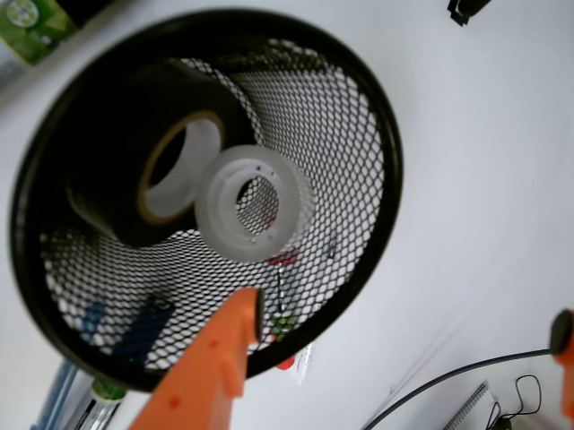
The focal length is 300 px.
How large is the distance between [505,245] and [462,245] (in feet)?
0.314

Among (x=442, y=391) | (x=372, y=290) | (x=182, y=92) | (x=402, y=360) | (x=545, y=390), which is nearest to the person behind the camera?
(x=182, y=92)

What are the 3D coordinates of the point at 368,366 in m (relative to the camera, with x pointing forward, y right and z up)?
(0.329, 0.076, -0.157)

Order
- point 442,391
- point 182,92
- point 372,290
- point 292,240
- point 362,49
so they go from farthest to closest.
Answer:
point 442,391, point 372,290, point 362,49, point 292,240, point 182,92

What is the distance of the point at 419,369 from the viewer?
39.6 cm

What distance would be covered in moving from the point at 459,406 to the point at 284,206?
2.035 feet

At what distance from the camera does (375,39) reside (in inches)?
7.30

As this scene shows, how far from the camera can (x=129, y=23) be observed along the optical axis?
126mm

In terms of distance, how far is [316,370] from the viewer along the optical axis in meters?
0.285

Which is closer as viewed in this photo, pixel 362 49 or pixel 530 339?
pixel 362 49

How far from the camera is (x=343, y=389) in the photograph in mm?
322

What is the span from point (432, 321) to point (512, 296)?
0.594 ft

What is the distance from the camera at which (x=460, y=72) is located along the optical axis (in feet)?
0.755

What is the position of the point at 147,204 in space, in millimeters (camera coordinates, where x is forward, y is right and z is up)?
(101, -49, 5)

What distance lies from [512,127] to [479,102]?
67 millimetres

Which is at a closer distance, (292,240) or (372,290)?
(292,240)

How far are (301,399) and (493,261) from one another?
0.925 feet

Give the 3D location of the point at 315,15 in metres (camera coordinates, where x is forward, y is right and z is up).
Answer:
(0.163, 0.010, 0.109)

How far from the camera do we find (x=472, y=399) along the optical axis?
0.558 meters

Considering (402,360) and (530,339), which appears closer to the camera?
(402,360)

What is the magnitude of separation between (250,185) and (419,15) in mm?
153

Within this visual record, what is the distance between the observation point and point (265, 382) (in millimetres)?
256

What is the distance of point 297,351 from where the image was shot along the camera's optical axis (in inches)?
3.80
